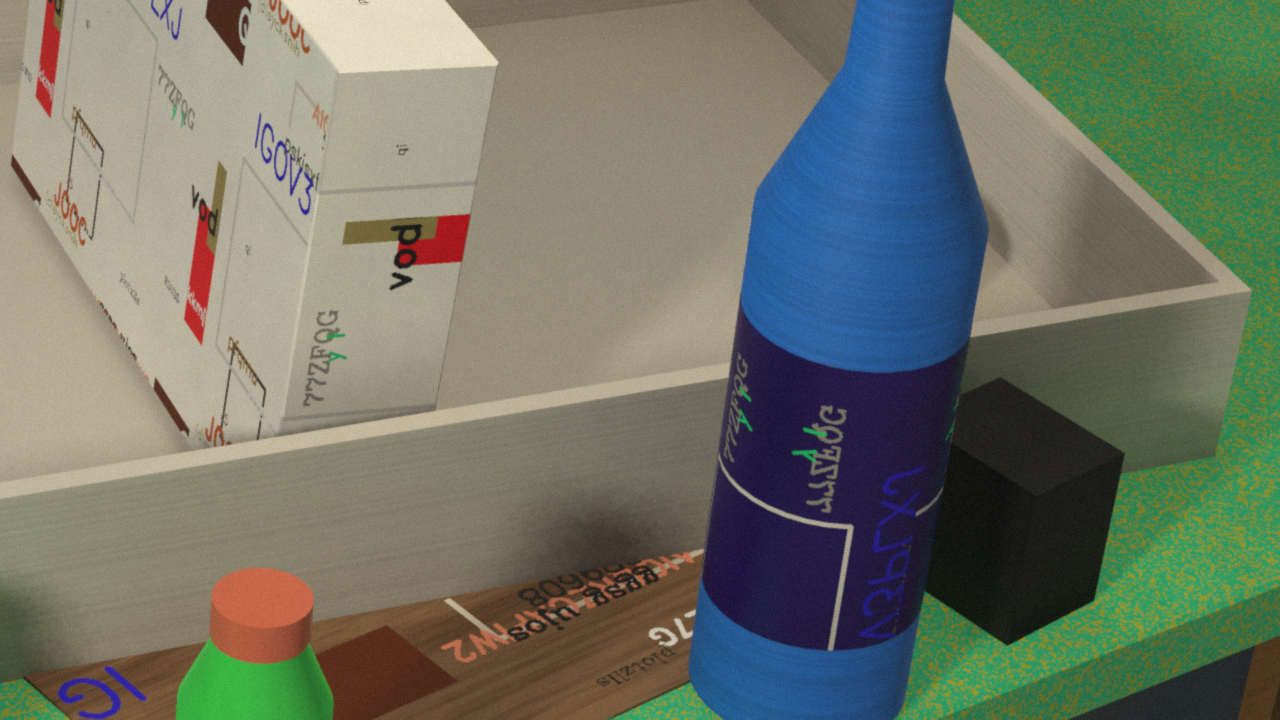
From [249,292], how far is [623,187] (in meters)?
0.302

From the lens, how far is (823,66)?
1.722m

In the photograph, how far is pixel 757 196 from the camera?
1.246 metres

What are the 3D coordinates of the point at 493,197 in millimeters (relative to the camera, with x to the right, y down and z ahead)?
(-60, -67, 1602)

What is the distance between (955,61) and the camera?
5.304ft

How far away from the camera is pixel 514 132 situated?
5.416 feet

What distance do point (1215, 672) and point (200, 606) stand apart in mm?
1494

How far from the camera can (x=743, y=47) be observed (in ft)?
5.708

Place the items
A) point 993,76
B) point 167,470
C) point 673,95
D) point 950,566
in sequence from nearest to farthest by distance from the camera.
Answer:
1. point 167,470
2. point 950,566
3. point 993,76
4. point 673,95

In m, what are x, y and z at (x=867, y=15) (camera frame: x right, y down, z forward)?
(0.070, -0.106, 1.201)

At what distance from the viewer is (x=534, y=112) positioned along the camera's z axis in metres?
1.668

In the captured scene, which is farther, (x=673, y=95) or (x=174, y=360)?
(x=673, y=95)

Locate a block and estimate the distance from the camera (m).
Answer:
[1021, 513], 1.352 m

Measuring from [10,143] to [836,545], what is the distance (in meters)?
0.482

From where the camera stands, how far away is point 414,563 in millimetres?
1350

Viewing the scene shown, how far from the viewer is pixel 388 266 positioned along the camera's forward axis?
4.330ft

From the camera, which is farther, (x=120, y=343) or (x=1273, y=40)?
(x=1273, y=40)

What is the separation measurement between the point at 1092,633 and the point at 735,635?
0.156m
